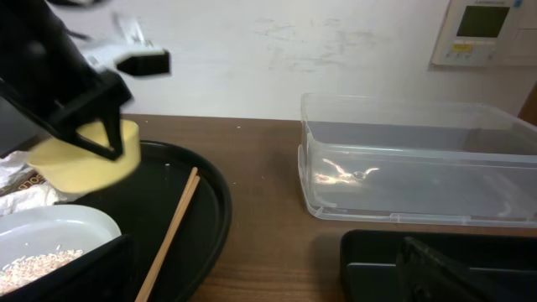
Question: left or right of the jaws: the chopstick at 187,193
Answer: left

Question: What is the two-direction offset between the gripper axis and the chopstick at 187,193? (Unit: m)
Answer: 0.106 meters to the left, then 0.131 meters down

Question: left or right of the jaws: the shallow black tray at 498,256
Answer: right

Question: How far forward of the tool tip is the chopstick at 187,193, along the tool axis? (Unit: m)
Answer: about 0.231 meters

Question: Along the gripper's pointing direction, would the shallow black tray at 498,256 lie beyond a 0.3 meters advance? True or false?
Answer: false

